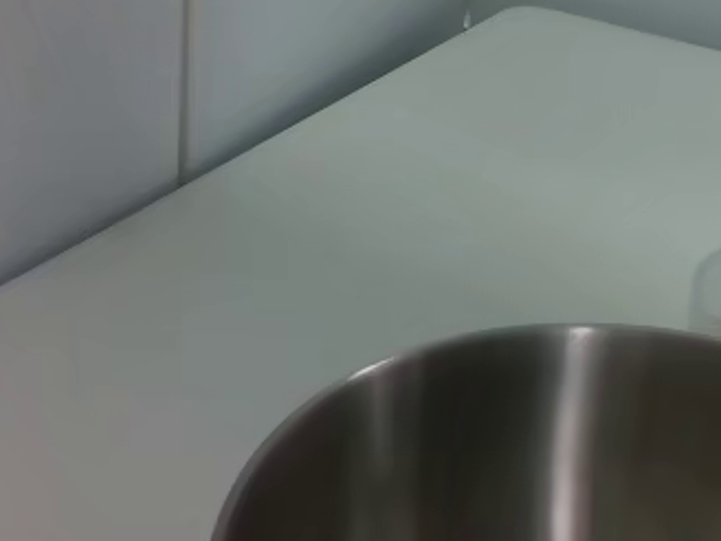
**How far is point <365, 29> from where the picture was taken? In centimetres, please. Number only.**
80.6

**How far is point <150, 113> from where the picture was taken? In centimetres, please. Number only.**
60.7

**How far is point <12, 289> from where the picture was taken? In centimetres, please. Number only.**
54.4

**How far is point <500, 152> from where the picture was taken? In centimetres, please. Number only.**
69.6

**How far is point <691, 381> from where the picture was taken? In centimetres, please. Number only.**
38.1

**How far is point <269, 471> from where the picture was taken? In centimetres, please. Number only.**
31.1

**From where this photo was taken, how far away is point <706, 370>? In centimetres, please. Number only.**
38.0

